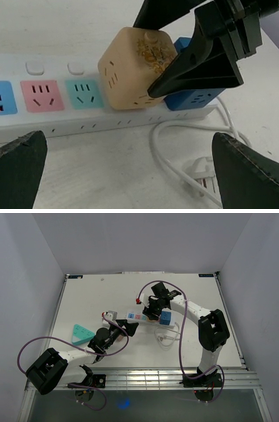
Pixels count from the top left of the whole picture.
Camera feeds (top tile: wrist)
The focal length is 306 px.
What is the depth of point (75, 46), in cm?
37.2
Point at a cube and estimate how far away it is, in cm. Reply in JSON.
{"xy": [136, 68], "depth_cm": 25.3}
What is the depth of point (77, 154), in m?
0.294
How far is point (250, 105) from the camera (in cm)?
49.0
